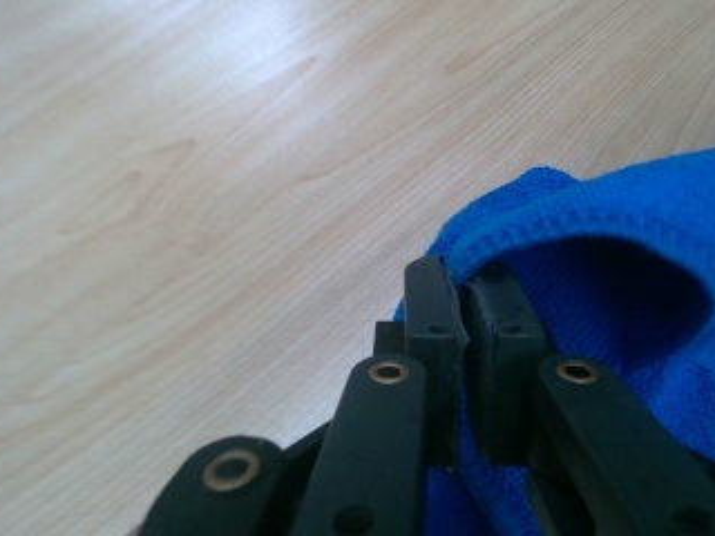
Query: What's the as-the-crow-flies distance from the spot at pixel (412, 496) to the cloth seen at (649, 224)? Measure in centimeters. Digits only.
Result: 6.1
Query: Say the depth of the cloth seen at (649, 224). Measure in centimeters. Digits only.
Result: 7.8
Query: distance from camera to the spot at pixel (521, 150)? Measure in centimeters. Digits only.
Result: 20.0
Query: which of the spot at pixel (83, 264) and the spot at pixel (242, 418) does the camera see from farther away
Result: spot at pixel (83, 264)
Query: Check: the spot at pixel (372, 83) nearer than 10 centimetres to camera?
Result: no
